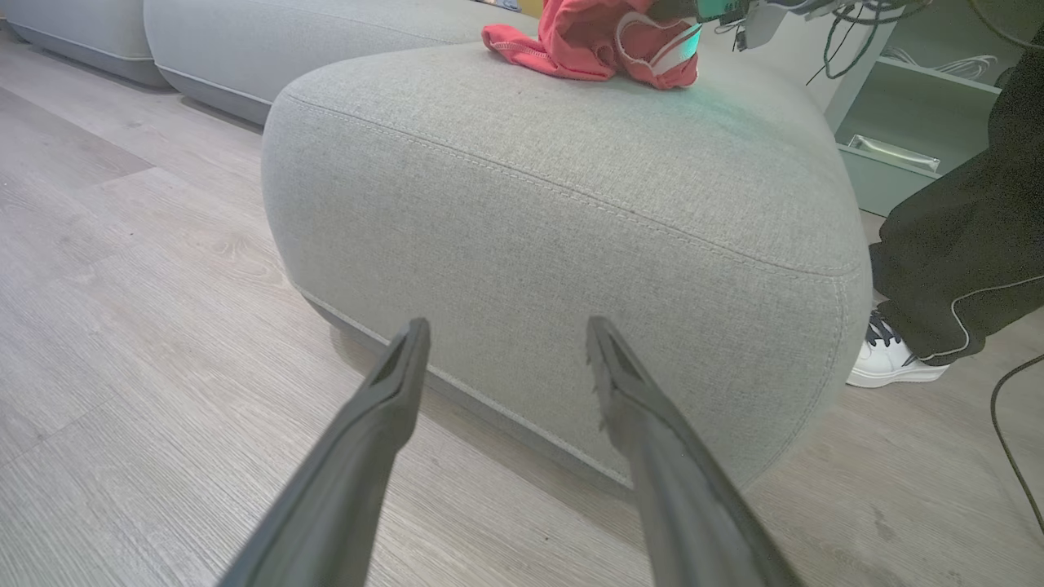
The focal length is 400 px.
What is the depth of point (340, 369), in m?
0.529
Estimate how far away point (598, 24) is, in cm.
35.5
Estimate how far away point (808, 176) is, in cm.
29.6
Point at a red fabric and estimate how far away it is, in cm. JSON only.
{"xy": [571, 54], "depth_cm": 36.0}
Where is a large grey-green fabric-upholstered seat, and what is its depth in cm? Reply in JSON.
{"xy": [506, 200], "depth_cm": 27.8}
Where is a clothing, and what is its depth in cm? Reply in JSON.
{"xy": [958, 251], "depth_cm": 54.5}
